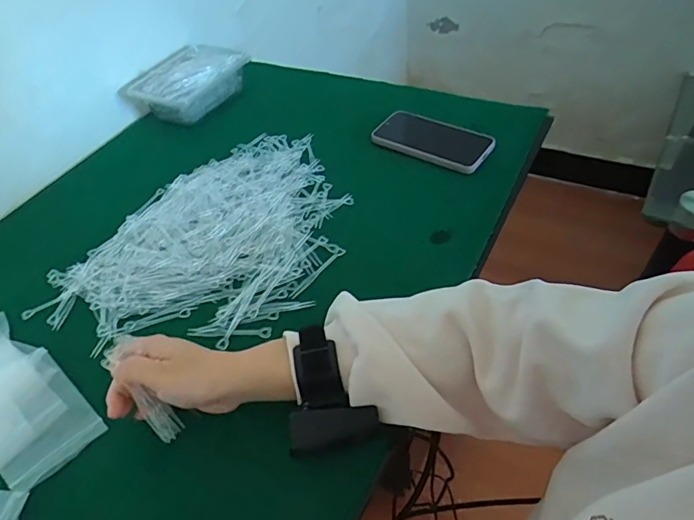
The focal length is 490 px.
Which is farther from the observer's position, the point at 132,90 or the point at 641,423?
the point at 132,90

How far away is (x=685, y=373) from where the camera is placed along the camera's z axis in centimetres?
25.6

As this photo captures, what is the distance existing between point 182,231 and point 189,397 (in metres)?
0.254

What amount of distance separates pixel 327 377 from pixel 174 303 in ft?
0.729

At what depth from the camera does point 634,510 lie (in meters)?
0.268

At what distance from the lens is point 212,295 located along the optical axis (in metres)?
0.530

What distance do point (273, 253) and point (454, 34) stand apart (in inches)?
50.74

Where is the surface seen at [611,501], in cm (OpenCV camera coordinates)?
(15.3, 14.0, 28.2)

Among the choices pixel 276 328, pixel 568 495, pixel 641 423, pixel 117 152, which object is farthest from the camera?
pixel 117 152

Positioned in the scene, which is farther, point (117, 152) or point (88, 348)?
point (117, 152)

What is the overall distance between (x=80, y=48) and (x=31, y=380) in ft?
1.730

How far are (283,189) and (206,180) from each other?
0.103m

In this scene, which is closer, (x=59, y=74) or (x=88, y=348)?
(x=88, y=348)

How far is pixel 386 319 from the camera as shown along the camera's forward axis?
399 mm

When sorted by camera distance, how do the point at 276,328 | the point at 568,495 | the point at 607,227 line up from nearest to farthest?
the point at 568,495, the point at 276,328, the point at 607,227

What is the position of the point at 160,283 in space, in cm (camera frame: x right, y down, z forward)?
(-20.7, 2.6, 54.1)

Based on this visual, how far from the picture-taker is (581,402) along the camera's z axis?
13.44 inches

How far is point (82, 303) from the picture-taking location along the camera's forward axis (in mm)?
539

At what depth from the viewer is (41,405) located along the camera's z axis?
45.0cm

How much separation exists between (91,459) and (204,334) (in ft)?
0.471

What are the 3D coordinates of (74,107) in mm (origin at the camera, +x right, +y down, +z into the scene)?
(-431, -241, 771)

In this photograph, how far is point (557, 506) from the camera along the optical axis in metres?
0.368

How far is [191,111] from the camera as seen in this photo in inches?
29.31
